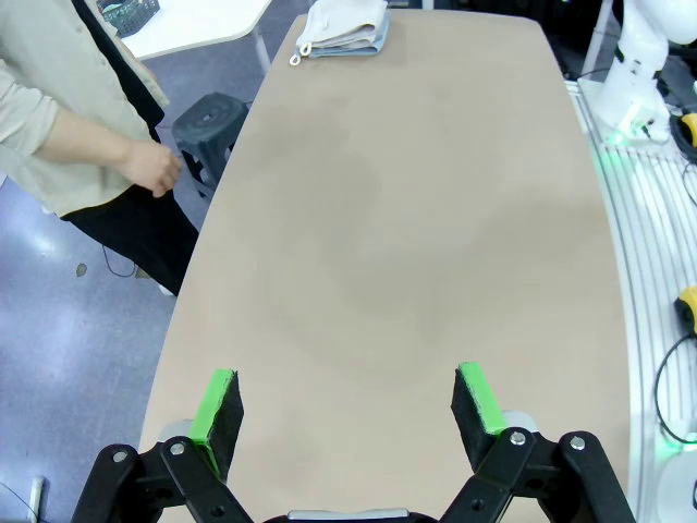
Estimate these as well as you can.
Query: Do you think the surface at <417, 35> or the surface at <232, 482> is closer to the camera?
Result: The surface at <232, 482>.
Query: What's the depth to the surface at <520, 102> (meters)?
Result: 0.610m.
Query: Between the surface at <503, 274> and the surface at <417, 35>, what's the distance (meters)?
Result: 0.579m.
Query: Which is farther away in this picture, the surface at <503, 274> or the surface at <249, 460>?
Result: The surface at <503, 274>.
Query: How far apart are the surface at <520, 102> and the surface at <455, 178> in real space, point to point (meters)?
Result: 0.228m.
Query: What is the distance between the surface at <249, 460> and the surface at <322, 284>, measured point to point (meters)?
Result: 0.232m.
